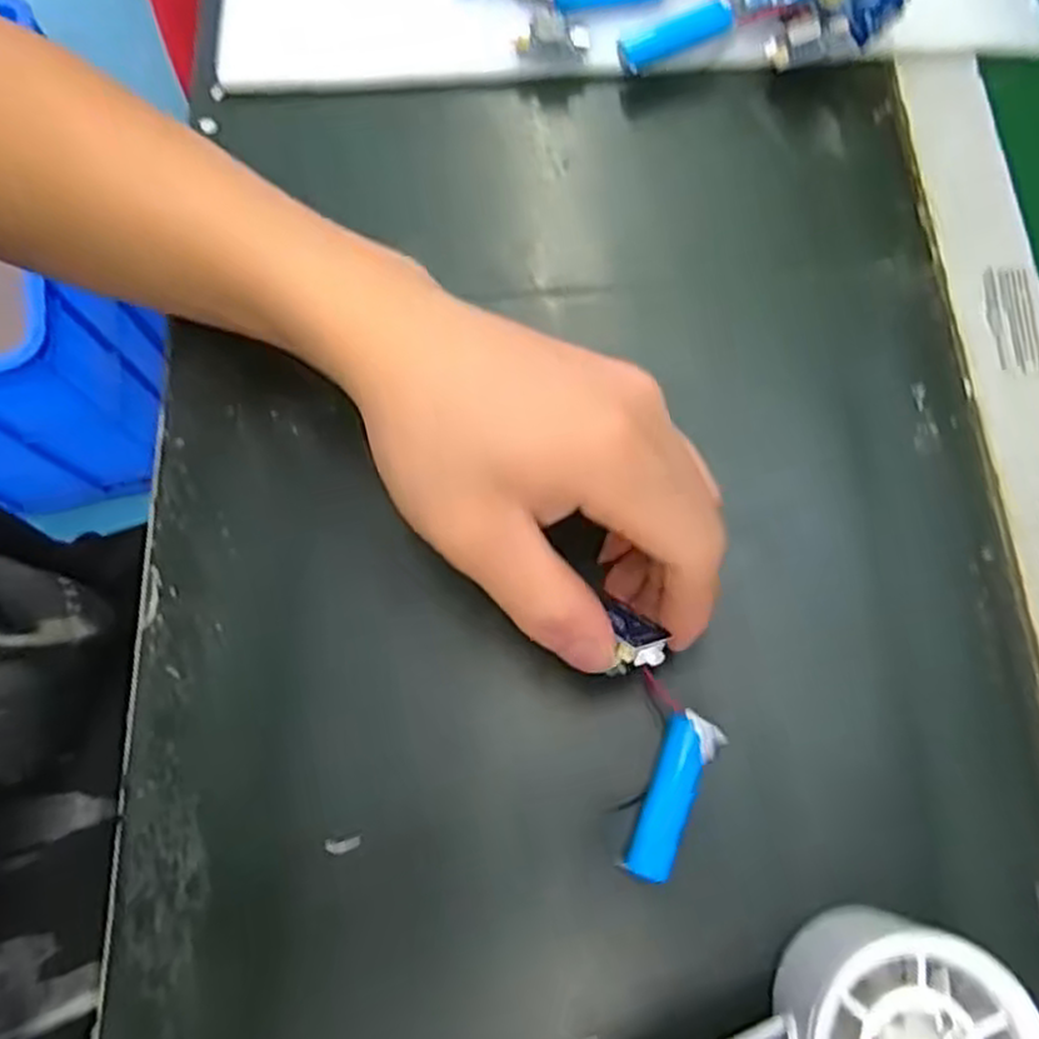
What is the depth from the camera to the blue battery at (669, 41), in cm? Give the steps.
Edge pixels: (619, 61), (733, 10)
Actual size across the view ≈ 5.3 cm
Size in pixels = √((733 − 619)² + (61 − 10)²) = 125 px
Focal length ≈ 830 px
Depth = focal length × actual size / size in pixels = 830 × 5.3 / 125 = 35.2 cm
